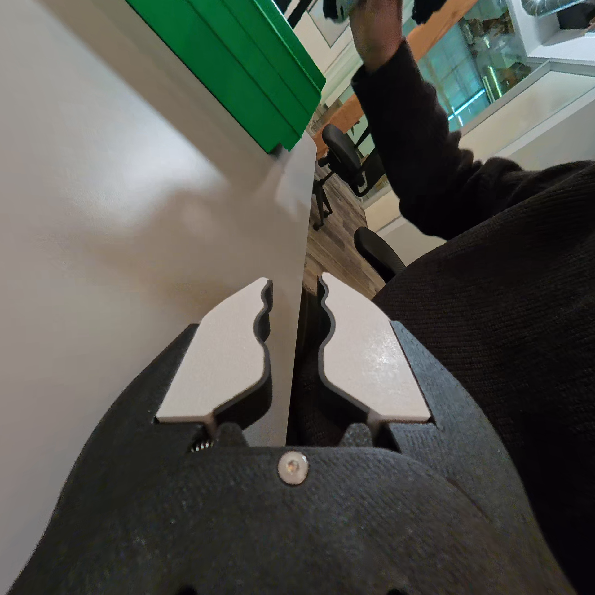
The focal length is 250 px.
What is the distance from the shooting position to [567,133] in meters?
2.133

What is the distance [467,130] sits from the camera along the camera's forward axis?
3.132m

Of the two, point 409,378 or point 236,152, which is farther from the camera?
point 236,152

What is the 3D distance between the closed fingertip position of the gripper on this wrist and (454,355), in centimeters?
17.2

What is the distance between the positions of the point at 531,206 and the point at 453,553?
12.64 inches

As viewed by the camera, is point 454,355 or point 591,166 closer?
point 454,355

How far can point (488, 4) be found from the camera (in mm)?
3506

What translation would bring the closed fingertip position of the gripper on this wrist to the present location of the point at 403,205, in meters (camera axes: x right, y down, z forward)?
(0.183, -0.149, 0.287)

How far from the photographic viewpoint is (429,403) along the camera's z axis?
0.065m

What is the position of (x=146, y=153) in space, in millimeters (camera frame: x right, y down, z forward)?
(-116, -111, 192)

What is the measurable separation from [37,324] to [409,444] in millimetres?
143

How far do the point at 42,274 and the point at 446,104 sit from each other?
6567 millimetres

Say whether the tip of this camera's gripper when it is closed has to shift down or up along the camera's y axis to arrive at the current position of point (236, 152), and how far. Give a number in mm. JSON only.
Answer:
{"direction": "up", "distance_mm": 164}

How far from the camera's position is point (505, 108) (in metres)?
2.882

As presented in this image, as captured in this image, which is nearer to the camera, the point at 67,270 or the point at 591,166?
the point at 67,270

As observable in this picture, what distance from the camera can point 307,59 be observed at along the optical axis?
16.83 inches

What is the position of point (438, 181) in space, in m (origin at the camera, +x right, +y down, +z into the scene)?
(0.214, -0.176, 0.378)

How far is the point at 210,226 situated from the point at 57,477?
171 mm

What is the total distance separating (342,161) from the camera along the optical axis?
183.7 cm

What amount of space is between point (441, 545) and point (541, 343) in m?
0.222

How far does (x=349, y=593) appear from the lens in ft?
0.119

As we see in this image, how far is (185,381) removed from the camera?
0.072 metres

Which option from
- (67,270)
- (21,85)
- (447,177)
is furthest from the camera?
(447,177)

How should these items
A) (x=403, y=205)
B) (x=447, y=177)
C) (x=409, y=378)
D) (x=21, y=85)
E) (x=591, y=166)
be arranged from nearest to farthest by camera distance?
(x=409, y=378) → (x=21, y=85) → (x=591, y=166) → (x=447, y=177) → (x=403, y=205)

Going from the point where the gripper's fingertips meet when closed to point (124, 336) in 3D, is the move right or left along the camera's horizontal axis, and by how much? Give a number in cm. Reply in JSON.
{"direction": "left", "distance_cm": 8.6}

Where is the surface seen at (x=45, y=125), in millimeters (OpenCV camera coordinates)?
(-146, -100, 145)

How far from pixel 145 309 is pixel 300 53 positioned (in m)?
0.515
